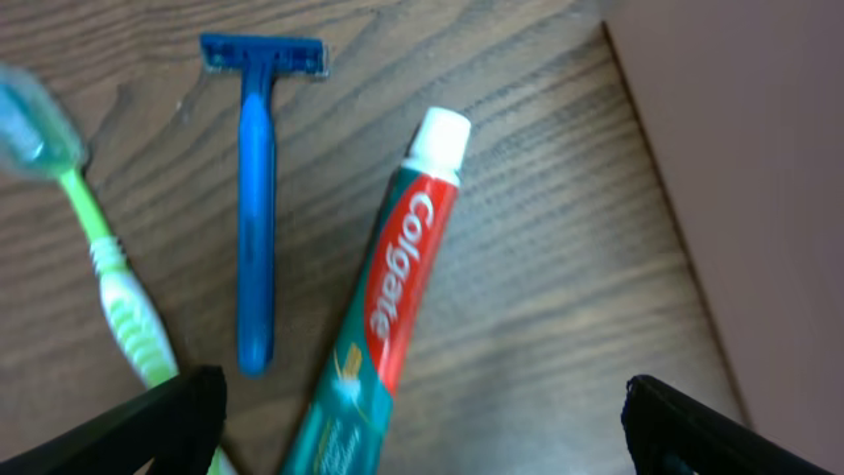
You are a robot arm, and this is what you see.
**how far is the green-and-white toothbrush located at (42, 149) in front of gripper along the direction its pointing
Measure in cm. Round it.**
6cm

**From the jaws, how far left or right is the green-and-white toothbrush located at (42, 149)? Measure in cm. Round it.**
left 12cm

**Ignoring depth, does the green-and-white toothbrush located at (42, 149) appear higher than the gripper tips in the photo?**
yes

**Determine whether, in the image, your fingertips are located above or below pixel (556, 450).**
above

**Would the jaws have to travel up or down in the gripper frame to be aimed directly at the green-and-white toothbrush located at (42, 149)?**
up

